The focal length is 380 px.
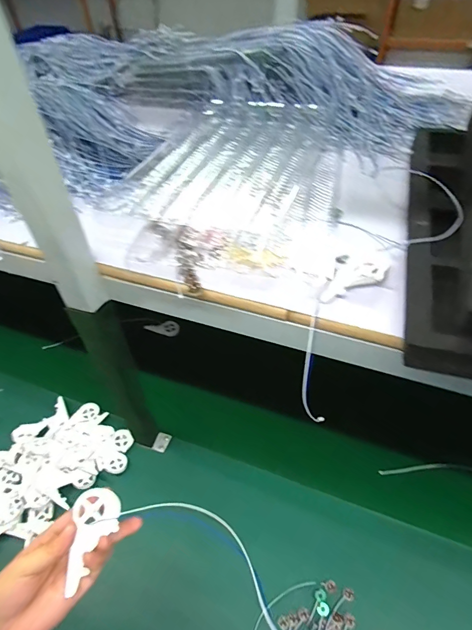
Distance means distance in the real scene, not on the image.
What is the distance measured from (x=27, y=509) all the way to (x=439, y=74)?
119.4 cm

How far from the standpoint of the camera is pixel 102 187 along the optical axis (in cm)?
61.9

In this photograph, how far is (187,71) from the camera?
2.702 feet

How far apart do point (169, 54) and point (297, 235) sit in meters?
0.618

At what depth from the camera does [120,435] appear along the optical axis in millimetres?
786

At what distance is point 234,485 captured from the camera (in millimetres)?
773

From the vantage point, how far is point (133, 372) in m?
0.792

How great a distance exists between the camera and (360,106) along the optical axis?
2.402 feet

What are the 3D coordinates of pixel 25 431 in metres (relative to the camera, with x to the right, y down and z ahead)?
(-0.457, 0.252, 0.778)

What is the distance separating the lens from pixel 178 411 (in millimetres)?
823

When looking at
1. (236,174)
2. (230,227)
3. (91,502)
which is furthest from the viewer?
(236,174)

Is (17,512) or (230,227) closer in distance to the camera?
(230,227)

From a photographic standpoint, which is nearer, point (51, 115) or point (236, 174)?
point (236, 174)

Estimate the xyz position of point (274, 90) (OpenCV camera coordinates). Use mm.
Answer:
(65, -397, 735)

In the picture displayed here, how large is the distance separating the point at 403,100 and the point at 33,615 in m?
0.964

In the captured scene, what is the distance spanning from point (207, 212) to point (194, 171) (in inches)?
4.01

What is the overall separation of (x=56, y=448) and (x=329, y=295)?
2.064 feet

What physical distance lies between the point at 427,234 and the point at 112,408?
0.681m

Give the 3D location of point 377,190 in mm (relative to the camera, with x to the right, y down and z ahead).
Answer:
(207, -179, 599)

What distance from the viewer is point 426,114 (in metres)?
0.754

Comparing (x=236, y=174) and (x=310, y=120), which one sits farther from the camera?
(x=310, y=120)

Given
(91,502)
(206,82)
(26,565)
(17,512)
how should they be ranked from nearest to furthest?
(26,565) → (91,502) → (17,512) → (206,82)

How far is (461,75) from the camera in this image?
849mm
